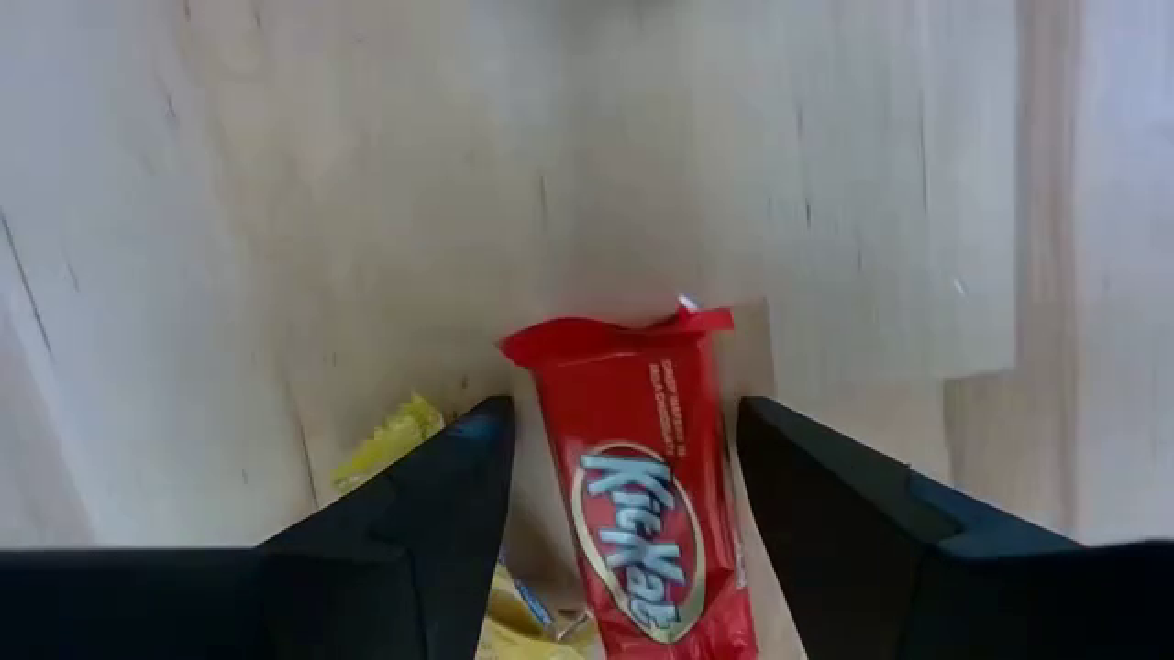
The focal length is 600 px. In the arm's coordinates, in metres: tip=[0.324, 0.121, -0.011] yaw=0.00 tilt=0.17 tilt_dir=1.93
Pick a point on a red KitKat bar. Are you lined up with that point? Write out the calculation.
Red KitKat bar: at (631, 481)
Where the gripper would land: (643, 433)
Gap right in the picture ≈ -0.003 m
Gap up in the picture ≈ -0.001 m
Picture right, in the arm's axes = (cos(yaw), sin(yaw)) = (cos(0.00), sin(0.00)) = (1.000, 0.000)
Picture up, in the arm's axes = (-sin(yaw), cos(yaw)) = (0.000, 1.000)
Move = gap right × picture right + gap up × picture up = -0.003 × (1.000, 0.000) + (-0.001) × (0.000, 1.000) = (-0.003, -0.001) m
Target = tip + move = (0.324, 0.121) + (-0.003, -0.001) = (0.321, 0.120) m
Length of the move = √((-0.003)² + (-0.001)²) = 0.003 m
Lined up (within 0.02 m)? 0.003 < 0.02, so yes
